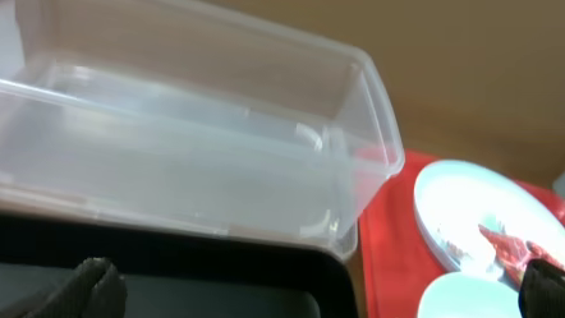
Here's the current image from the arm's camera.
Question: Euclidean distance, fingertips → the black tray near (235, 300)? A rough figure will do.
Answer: Around 0.21 m

